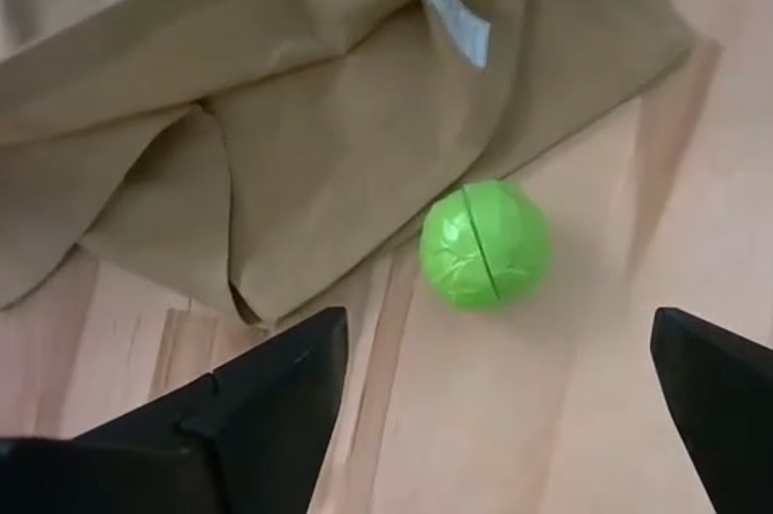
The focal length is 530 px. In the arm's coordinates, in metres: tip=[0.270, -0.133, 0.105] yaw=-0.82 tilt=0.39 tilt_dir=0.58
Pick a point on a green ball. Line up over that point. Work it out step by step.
Green ball: pixel (484, 249)
Spot straight below the gripper: (474, 302)
Error right in the image ≈ 0.004 m
Error up in the image ≈ 0.020 m
Image right, in the arm's axes = (cos(yaw), sin(yaw)) = (cos(-0.82), sin(-0.82)) = (0.682, -0.731)
Image up, in the arm's axes = (-sin(yaw), cos(yaw)) = (0.731, 0.682)
Move = error right · image right + error up · image up = 0.004 · (0.682, -0.731) + 0.020 · (0.731, 0.682) = (0.017, 0.011) m
New position = tip + move = (0.270, -0.133) + (0.017, 0.011) = (0.287, -0.122) m
Distance to move = √(0.017² + 0.011²) = 0.02025 m
Lined up before the move (within 0.02 m)? 0.02025 ≥ 0.02, so no
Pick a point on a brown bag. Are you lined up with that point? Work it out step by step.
Brown bag: pixel (222, 104)
Spot straight below the gripper: (474, 302)
Error right in the image ≈ -0.104 m
Error up in the image ≈ 0.082 m
Image right, in the arm's axes = (cos(yaw), sin(yaw)) = (cos(-0.82), sin(-0.82)) = (0.682, -0.731)
Image up, in the arm's axes = (-sin(yaw), cos(yaw)) = (0.731, 0.682)
Move = error right · image right + error up · image up = -0.104 · (0.682, -0.731) + 0.082 · (0.731, 0.682) = (-0.011, 0.132) m
New position = tip + move = (0.270, -0.133) + (-0.011, 0.132) = (0.259, -0.001) m
Distance to move = √((-0.011)² + 0.132²) = 0.132 m
Lined up (within 0.02 m)? 0.132 ≥ 0.02, so no
